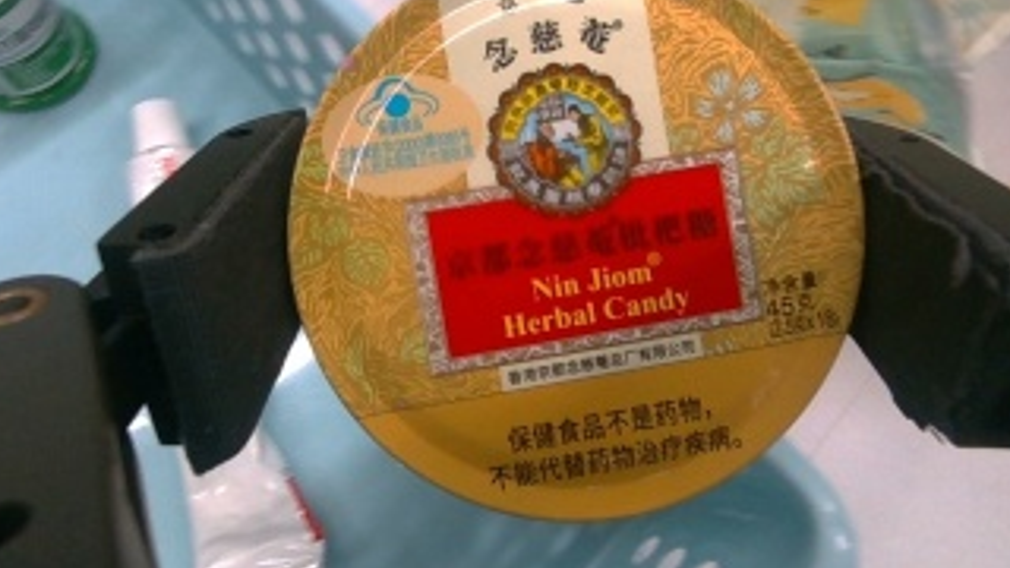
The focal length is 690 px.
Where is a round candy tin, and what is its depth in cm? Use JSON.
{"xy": [576, 203], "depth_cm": 7.7}
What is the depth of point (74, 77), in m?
0.207
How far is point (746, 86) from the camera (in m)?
0.077
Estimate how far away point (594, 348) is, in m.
0.078
